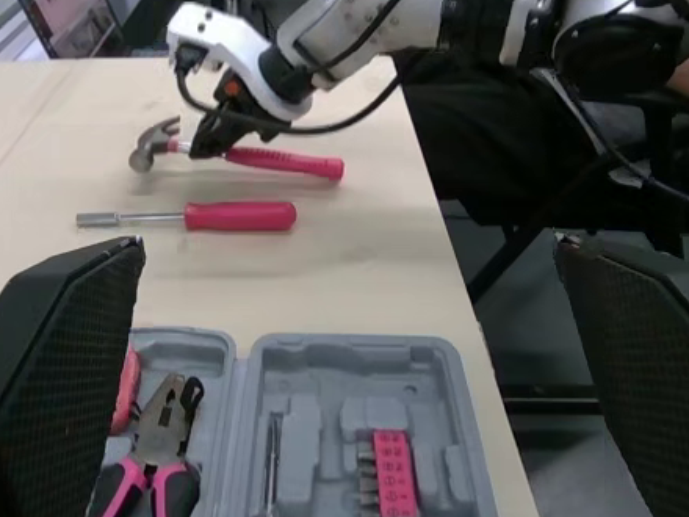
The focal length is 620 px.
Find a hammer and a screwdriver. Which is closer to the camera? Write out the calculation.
Hammer: at (158, 138), depth: about 53.3 cm
Screwdriver: at (226, 216), depth: about 46.5 cm
Depths: 46.5 < 53.3
Closer: screwdriver
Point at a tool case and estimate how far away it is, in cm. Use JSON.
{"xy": [337, 389], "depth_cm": 34.6}
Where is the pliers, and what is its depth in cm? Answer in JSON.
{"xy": [155, 467], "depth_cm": 29.2}
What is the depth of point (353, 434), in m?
0.311
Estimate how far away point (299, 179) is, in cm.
53.4
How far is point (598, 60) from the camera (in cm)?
35.5
